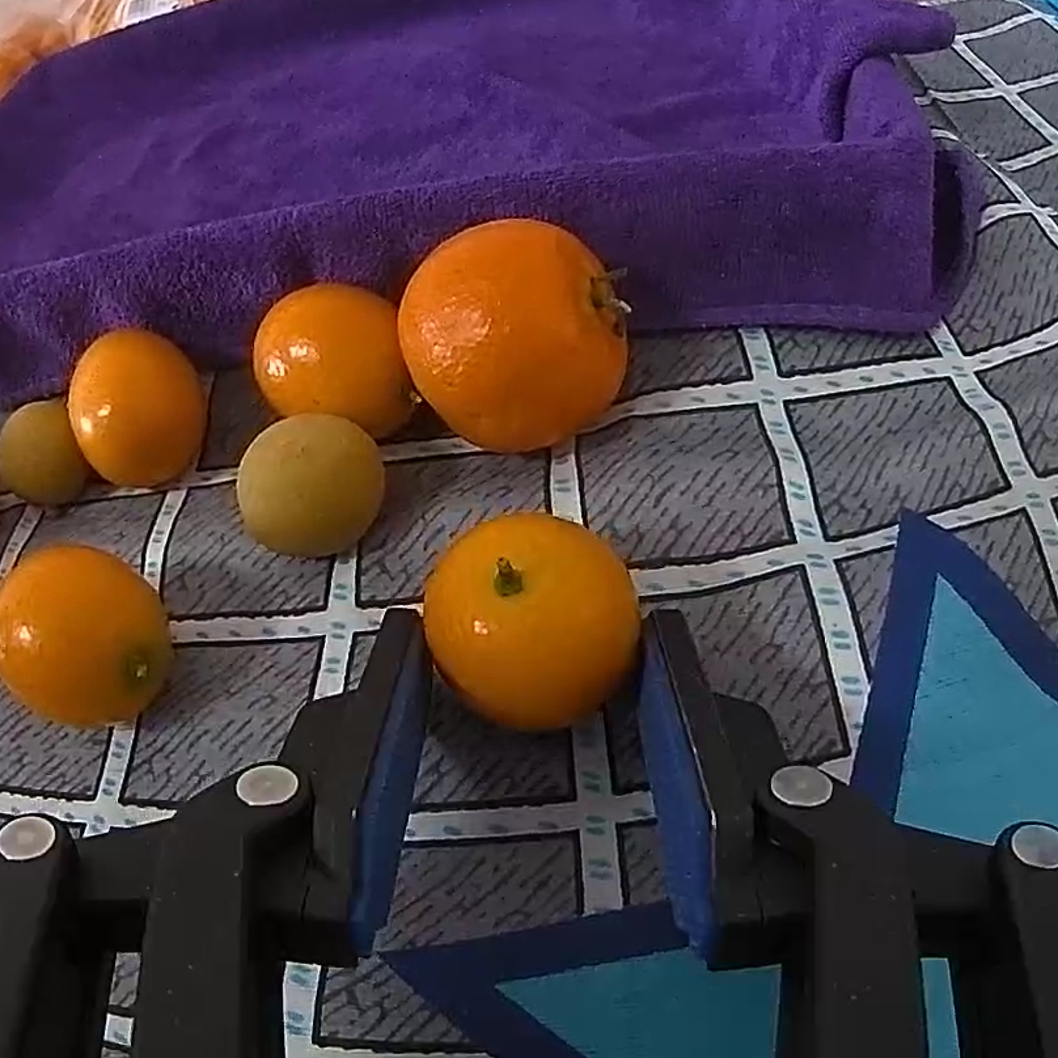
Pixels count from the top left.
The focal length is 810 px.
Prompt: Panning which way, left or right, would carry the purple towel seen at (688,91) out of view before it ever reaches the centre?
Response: Left

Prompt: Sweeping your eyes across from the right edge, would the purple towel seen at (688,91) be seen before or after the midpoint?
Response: Before

